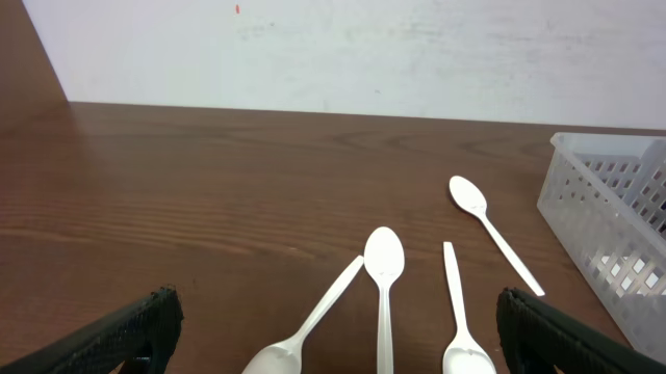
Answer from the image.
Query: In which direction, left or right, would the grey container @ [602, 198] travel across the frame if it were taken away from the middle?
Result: Right.
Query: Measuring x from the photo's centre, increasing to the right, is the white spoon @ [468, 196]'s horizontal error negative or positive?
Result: Positive.
